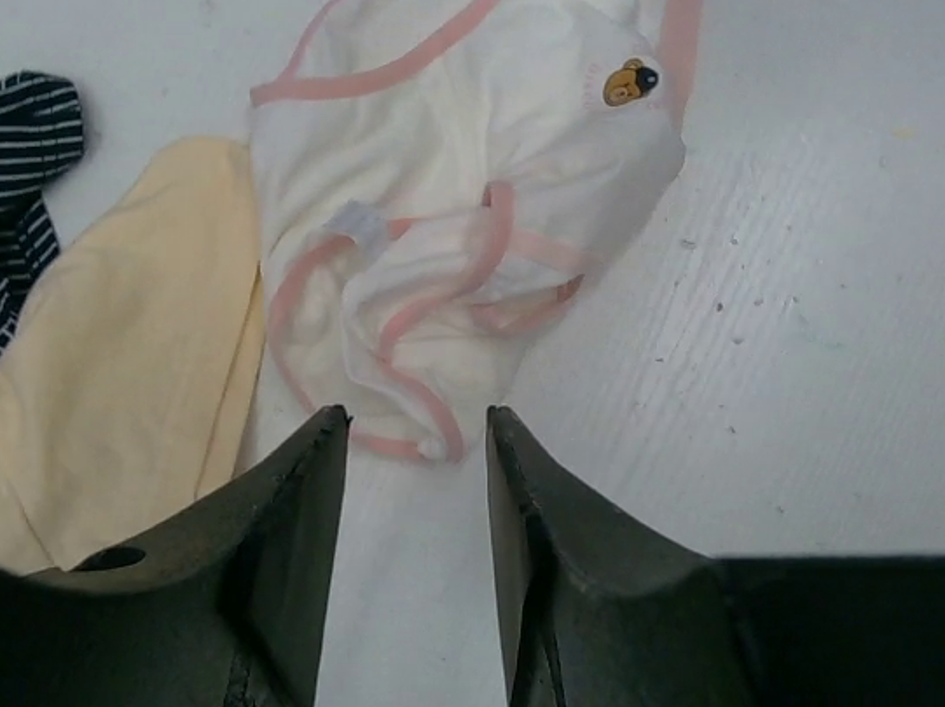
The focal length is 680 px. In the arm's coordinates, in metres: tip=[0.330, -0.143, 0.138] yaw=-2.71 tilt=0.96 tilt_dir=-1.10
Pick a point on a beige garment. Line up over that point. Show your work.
Beige garment: pixel (105, 421)
Spot straight below the gripper: (450, 403)
Gap right in the image ~ -0.131 m
Gap up in the image ~ -0.007 m
Image right, in the arm's axes = (cos(yaw), sin(yaw)) = (cos(-2.71), sin(-2.71)) = (-0.908, -0.418)
Image up, in the arm's axes = (-sin(yaw), cos(yaw)) = (0.418, -0.908)
Move = gap right * image right + gap up * image up = -0.131 * (-0.908, -0.418) + (-0.007) * (0.418, -0.908) = (0.116, 0.061) m
Goal = tip + move = (0.330, -0.143) + (0.116, 0.061) = (0.446, -0.082) m
Length of the move = sqrt(0.116**2 + 0.061**2) = 0.131 m
Already lined up (within 0.02 m)? 0.131 >= 0.02, so no
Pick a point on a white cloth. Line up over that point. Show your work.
White cloth: pixel (474, 91)
Spot straight below the gripper: (450, 403)
Gap right in the image ~ 0.010 m
Gap up in the image ~ 0.130 m
Image right, in the arm's axes = (cos(yaw), sin(yaw)) = (cos(-2.71), sin(-2.71)) = (-0.908, -0.418)
Image up, in the arm's axes = (-sin(yaw), cos(yaw)) = (0.418, -0.908)
Move = gap right * image right + gap up * image up = 0.010 * (-0.908, -0.418) + 0.130 * (0.418, -0.908) = (0.045, -0.122) m
Goal = tip + move = (0.330, -0.143) + (0.045, -0.122) = (0.375, -0.265) m
Length of the move = sqrt(0.045**2 + (-0.122)**2) = 0.130 m
Already lined up (within 0.02 m)? 0.130 >= 0.02, so no
